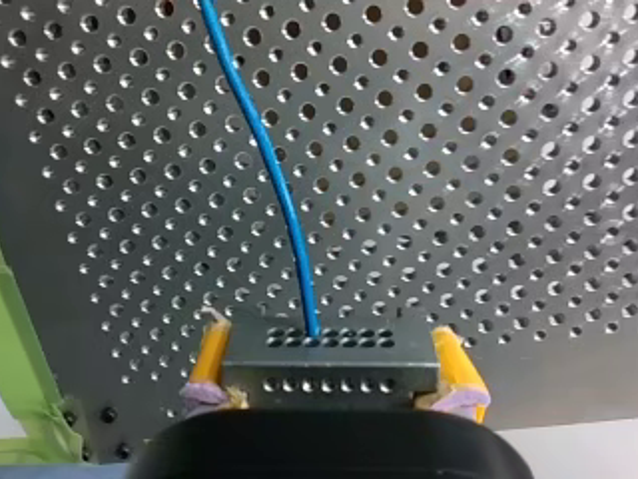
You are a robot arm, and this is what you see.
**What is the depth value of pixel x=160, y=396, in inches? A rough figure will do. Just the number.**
16

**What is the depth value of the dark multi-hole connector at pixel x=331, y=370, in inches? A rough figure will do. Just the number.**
4

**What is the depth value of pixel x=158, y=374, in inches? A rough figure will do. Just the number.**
15

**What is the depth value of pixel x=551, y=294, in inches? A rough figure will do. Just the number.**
13

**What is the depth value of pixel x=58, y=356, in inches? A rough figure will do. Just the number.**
15

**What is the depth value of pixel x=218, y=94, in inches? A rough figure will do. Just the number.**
12

